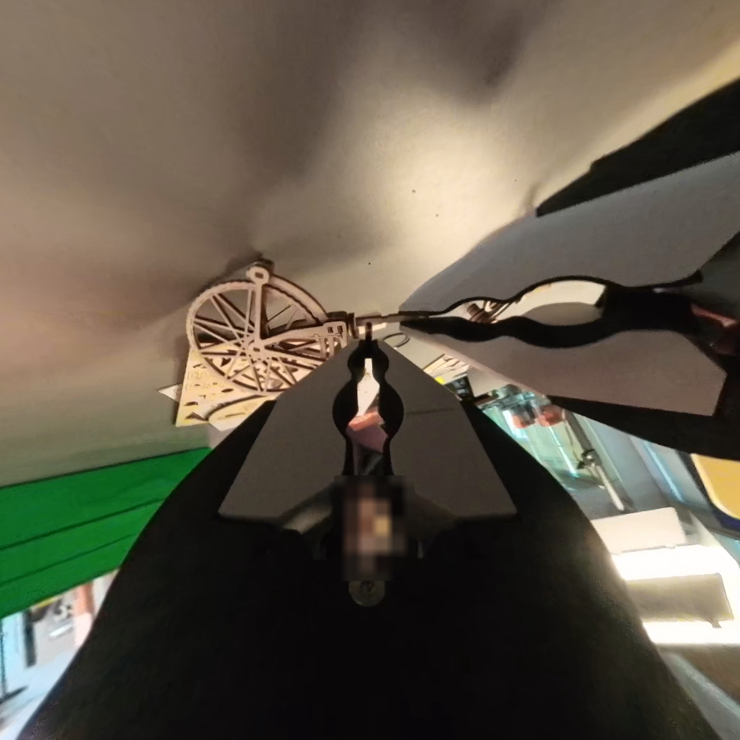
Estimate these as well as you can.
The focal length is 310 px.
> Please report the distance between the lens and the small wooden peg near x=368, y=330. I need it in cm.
13.9 centimeters
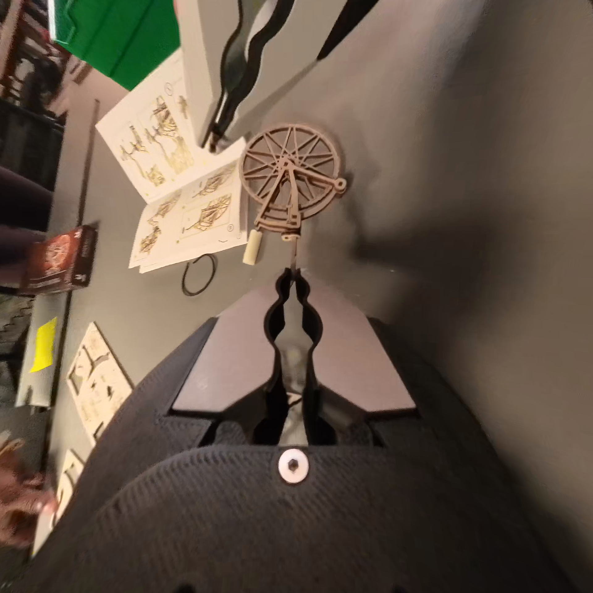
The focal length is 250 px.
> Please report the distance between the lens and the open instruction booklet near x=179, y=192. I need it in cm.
27.1 centimeters
